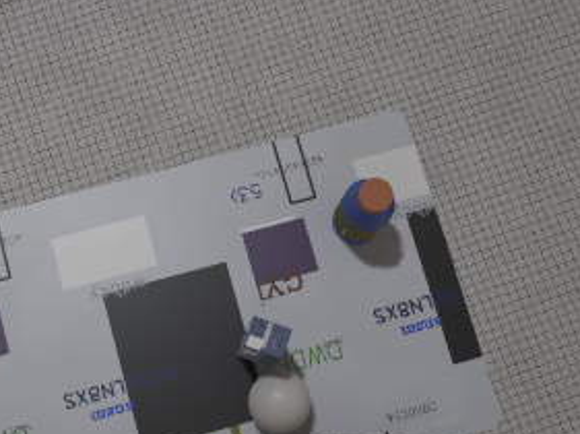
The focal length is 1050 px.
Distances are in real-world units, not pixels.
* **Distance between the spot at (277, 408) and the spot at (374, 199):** 20.2 cm
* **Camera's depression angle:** 76°
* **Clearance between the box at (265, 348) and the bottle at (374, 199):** 11.4 cm
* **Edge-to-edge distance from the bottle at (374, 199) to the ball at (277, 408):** 14.0 cm
